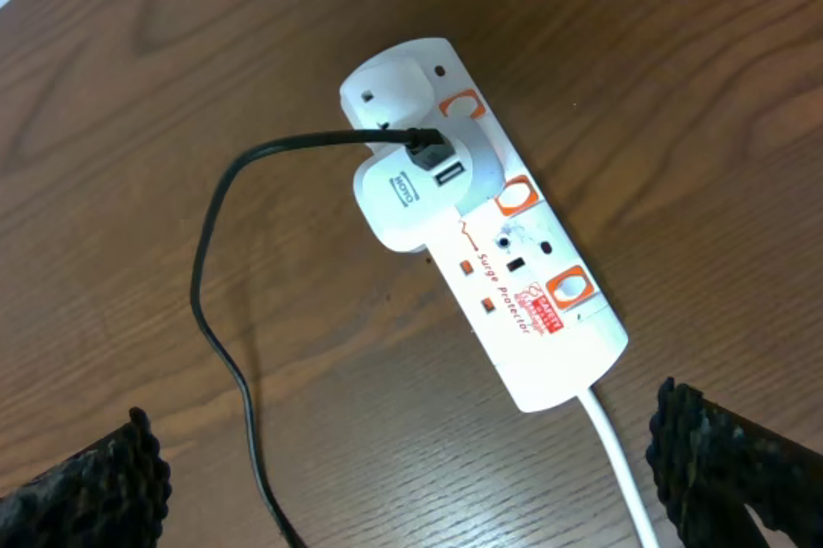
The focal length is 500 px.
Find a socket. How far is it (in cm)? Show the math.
Pixel: (534, 282)
Edges: (364, 62), (573, 396)
Size in the image = sqrt((573 - 364)^2 + (396 - 62)^2) = 394 px
True size: about 20.6 cm
Distance = focal length * true size / size in the image = 500 * 20.6 / 394 = 26.1 cm
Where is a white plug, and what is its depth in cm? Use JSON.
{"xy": [419, 198], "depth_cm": 22.8}
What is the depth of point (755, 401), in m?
0.247
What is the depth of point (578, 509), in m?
0.266
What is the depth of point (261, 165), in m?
0.311
